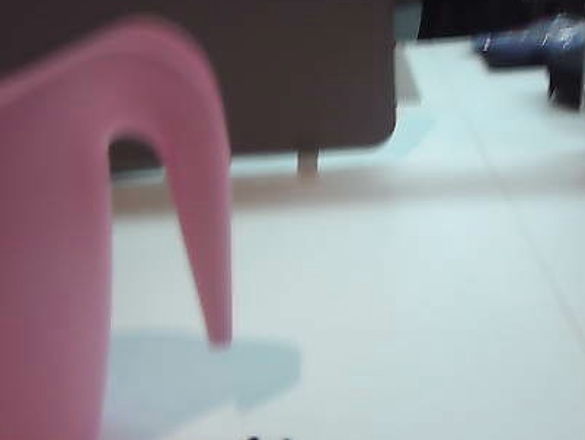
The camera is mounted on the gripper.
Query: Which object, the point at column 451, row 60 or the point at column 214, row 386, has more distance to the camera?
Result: The point at column 451, row 60
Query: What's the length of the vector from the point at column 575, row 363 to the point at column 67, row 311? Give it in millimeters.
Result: 291 millimetres
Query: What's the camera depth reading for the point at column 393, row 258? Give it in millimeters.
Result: 542 millimetres
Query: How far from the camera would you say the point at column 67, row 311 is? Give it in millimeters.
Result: 302 millimetres
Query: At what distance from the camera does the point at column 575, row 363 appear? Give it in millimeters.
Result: 395 millimetres
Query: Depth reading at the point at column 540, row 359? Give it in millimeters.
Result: 404 millimetres
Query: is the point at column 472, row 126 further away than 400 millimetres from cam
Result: Yes
